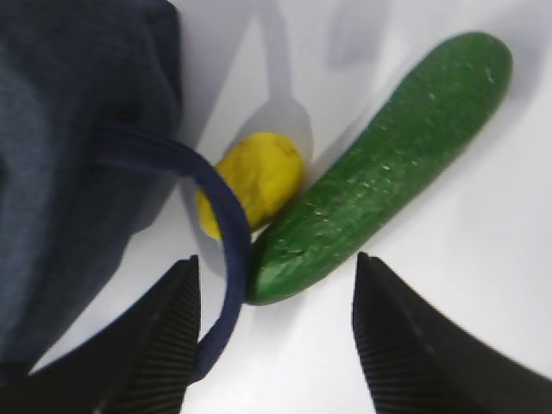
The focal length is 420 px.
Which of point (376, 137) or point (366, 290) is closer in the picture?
point (366, 290)

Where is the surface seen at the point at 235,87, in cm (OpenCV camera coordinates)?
(-2.8, -7.0, 28.7)

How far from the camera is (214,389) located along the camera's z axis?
29.1 centimetres

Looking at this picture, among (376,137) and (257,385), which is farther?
(257,385)

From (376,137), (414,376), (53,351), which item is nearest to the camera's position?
(414,376)

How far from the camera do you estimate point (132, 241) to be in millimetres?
331

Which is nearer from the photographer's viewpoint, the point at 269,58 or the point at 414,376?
the point at 414,376

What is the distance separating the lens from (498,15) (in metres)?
0.212

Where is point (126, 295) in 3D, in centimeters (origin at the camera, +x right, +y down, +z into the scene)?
(-11.9, 8.1, 33.3)

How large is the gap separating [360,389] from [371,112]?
15.9cm

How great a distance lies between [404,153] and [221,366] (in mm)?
192

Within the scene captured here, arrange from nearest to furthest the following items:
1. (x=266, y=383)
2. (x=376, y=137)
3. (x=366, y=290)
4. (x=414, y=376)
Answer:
(x=414, y=376), (x=366, y=290), (x=376, y=137), (x=266, y=383)

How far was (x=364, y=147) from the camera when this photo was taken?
0.204 m

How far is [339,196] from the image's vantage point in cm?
21.1

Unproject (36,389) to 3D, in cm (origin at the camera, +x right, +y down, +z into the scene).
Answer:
(-3.5, 2.9, 6.1)

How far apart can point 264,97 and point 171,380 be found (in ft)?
0.693

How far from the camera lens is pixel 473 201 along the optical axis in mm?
217

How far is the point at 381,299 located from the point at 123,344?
5.2cm

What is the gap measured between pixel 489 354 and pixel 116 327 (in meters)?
0.067

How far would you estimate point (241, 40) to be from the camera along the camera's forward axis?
11.23 inches

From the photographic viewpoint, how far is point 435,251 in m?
0.226

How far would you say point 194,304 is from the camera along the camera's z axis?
11.1 cm

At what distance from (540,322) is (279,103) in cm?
18.5
